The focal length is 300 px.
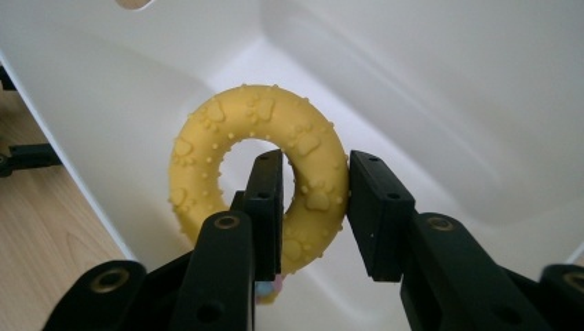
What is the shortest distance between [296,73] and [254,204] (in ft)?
0.657

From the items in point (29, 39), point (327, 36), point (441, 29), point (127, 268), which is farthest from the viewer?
point (327, 36)

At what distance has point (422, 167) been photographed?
0.221m

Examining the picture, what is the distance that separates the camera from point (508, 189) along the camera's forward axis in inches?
8.04

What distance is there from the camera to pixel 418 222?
71 mm

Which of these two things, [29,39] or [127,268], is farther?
[29,39]

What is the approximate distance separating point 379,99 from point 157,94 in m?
0.170

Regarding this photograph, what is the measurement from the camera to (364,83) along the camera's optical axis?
0.241 meters

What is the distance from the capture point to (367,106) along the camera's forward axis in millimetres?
238

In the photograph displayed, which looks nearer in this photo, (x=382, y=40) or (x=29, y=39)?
(x=29, y=39)

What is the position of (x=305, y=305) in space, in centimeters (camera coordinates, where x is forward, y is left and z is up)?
(20.7, -0.9, -9.7)

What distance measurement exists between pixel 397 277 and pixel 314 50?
0.216m

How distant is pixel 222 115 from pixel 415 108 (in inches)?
7.04

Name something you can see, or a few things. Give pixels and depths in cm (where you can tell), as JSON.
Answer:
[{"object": "yellow rubber ring", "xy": [207, 138]}, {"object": "white bin", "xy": [446, 83], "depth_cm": 20.5}]

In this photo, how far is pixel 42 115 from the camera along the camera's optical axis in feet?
0.321

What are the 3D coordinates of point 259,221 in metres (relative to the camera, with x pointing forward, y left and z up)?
(0.076, 0.008, -0.014)

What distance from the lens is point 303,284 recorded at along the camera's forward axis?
211 millimetres

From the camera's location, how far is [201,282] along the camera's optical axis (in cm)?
5.3
